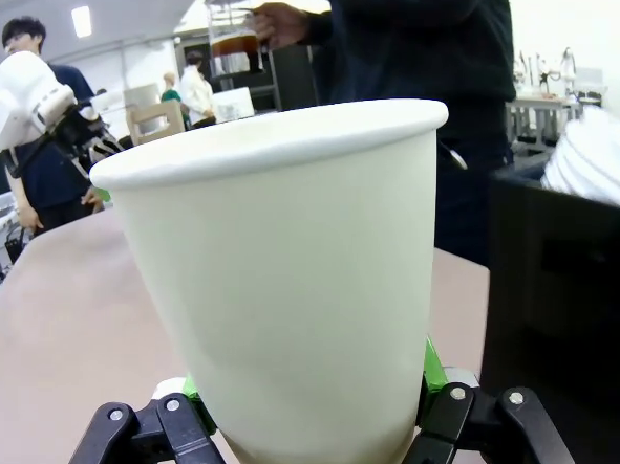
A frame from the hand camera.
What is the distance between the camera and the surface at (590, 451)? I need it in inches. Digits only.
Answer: 5.1
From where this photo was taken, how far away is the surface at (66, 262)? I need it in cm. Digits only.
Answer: 59.8
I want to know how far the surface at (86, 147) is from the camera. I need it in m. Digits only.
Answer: 0.568
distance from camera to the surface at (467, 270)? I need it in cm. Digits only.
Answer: 35.4
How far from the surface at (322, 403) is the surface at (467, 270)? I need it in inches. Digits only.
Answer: 12.5
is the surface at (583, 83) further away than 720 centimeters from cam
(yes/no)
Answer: No.
